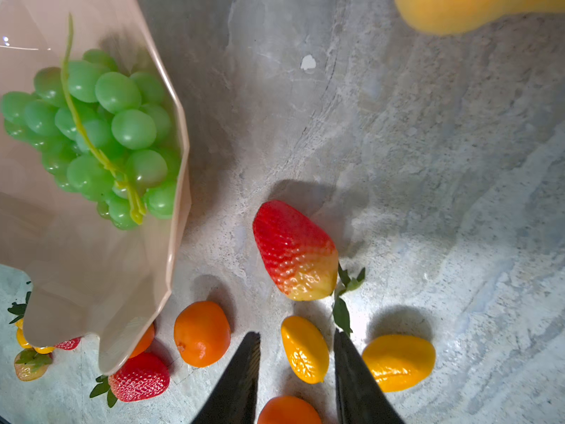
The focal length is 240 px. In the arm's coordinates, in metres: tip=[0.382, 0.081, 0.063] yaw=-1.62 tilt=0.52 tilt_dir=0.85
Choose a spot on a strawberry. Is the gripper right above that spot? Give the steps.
Strawberry: pixel (297, 251)
Where the gripper would land: (316, 304)
Gap right in the picture ≈ -0.009 m
Gap up in the picture ≈ 0.027 m
Picture right, in the arm's axes = (cos(yaw), sin(yaw)) = (cos(-1.62), sin(-1.62)) = (-0.049, -0.999)
Picture up, in the arm's axes = (-sin(yaw), cos(yaw)) = (0.999, -0.049)
Move = gap right · picture right + gap up · picture up = -0.009 · (-0.049, -0.999) + 0.027 · (0.999, -0.049) = (0.027, 0.008) m
New position = tip + move = (0.382, 0.081) + (0.027, 0.008) = (0.409, 0.089) m
Distance to move = √(0.027² + 0.008²) = 0.028 m
Lined up (within 0.02 m)? 0.028 ≥ 0.02, so no
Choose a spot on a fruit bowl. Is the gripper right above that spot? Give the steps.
Fruit bowl: pixel (97, 270)
Where the gripper would land: (316, 304)
Gap right in the picture ≈ -0.190 m
Gap up in the picture ≈ -0.012 m (as if seen from straight overhead; perspective puts the point's pixel above the landing spot)
Picture right, in the arm's axes = (cos(yaw), sin(yaw)) = (cos(-1.62), sin(-1.62)) = (-0.049, -0.999)
Picture up, in the arm's axes = (-sin(yaw), cos(yaw)) = (0.999, -0.049)
Move = gap right · picture right + gap up · picture up = -0.190 · (-0.049, -0.999) + (-0.012) · (0.999, -0.049) = (-0.003, 0.190) m
New position = tip + move = (0.382, 0.081) + (-0.003, 0.190) = (0.379, 0.271) m
Distance to move = √((-0.003)² + 0.190²) = 0.190 m
Lined up (within 0.02 m)? 0.190 ≥ 0.02, so no
